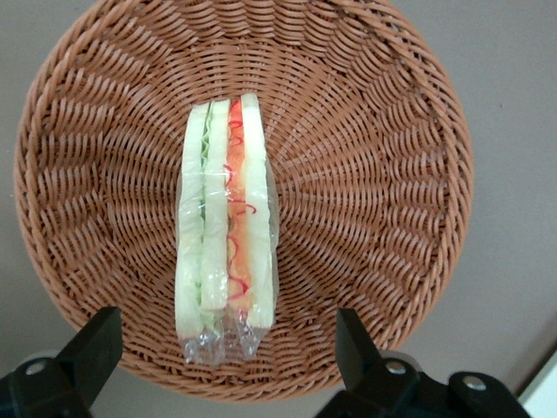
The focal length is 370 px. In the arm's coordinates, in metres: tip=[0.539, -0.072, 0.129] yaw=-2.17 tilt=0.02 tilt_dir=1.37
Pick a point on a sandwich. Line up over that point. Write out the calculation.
Sandwich: pixel (225, 238)
Where the gripper would land: (232, 306)
Error right in the picture ≈ -0.004 m
Error up in the picture ≈ 0.027 m
Picture right, in the arm's axes = (cos(yaw), sin(yaw)) = (cos(-2.17), sin(-2.17)) = (-0.564, -0.826)
Picture up, in the arm's axes = (-sin(yaw), cos(yaw)) = (0.826, -0.564)
Move = error right × picture right + error up × picture up = -0.004 × (-0.564, -0.826) + 0.027 × (0.826, -0.564) = (0.025, -0.012) m
New position = tip + move = (0.539, -0.072) + (0.025, -0.012) = (0.564, -0.084) m
Distance to move = √(0.025² + (-0.012)²) = 0.028 m
Lined up already (within 0.02 m)? 0.028 ≥ 0.02, so no
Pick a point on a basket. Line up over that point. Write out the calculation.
Basket: pixel (378, 136)
Where the gripper would land: (232, 306)
Error right in the picture ≈ 0.100 m
Error up in the picture ≈ 0.077 m
Picture right, in the arm's axes = (cos(yaw), sin(yaw)) = (cos(-2.17), sin(-2.17)) = (-0.564, -0.826)
Picture up, in the arm's axes = (-sin(yaw), cos(yaw)) = (0.826, -0.564)
Move = error right × picture right + error up × picture up = 0.100 × (-0.564, -0.826) + 0.077 × (0.826, -0.564) = (0.007, -0.126) m
New position = tip + move = (0.539, -0.072) + (0.007, -0.126) = (0.546, -0.198) m
Distance to move = √(0.007² + (-0.126)²) = 0.126 m
Lined up already (within 0.02 m)? 0.126 ≥ 0.02, so no
